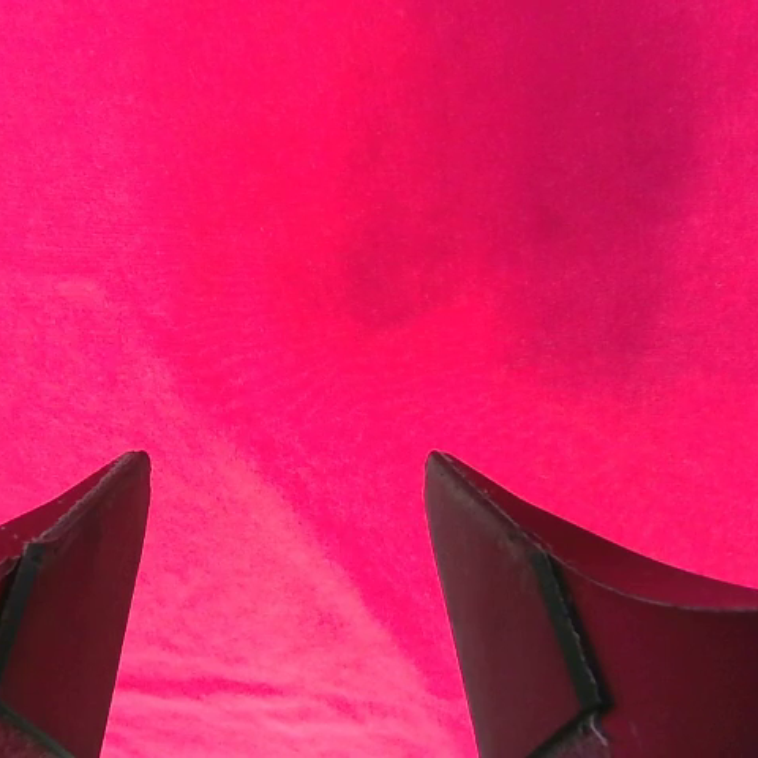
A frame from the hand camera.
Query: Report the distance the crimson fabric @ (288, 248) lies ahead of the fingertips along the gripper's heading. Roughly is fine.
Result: 0.06 meters.
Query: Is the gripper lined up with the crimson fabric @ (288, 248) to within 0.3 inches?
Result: No.
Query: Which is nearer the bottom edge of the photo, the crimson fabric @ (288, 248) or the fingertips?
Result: The fingertips.
